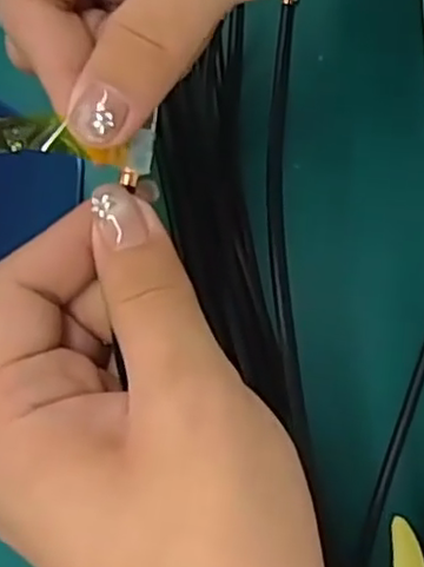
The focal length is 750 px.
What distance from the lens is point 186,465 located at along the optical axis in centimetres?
14.1

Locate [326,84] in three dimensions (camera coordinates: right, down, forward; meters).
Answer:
(0.043, -0.075, 0.276)

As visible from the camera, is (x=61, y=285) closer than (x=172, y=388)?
No

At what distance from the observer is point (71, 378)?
0.159 m

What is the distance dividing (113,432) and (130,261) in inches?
1.41

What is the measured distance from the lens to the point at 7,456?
0.146 m

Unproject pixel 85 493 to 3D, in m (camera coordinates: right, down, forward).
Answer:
(-0.023, 0.037, 0.141)

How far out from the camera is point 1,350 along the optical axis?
0.156 metres

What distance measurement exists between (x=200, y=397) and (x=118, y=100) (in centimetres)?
6.5

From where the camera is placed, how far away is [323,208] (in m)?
0.287

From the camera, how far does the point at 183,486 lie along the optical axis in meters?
0.140

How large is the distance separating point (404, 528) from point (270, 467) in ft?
0.211

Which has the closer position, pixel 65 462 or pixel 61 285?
pixel 65 462

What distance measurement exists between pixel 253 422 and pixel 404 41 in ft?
0.585

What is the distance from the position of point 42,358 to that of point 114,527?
0.126 ft

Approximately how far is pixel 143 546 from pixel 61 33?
0.348 ft

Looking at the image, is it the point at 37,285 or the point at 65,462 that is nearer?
the point at 65,462

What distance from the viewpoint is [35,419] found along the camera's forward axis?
0.487 ft

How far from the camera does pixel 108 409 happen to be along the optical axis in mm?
156

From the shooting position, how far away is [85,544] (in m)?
0.141

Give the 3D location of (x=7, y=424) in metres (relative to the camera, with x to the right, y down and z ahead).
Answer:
(-0.039, 0.027, 0.148)
